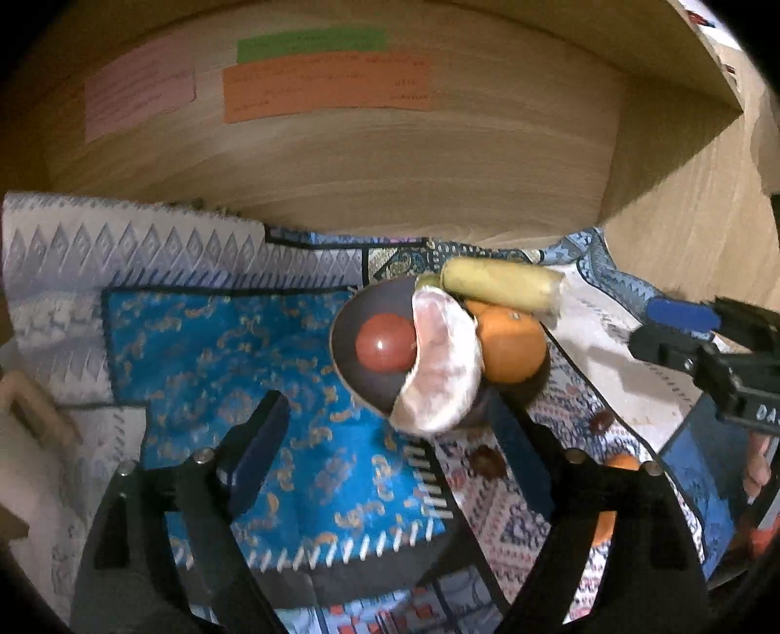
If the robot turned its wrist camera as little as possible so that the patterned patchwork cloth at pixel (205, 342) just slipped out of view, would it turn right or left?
right
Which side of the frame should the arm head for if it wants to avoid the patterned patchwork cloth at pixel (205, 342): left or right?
right
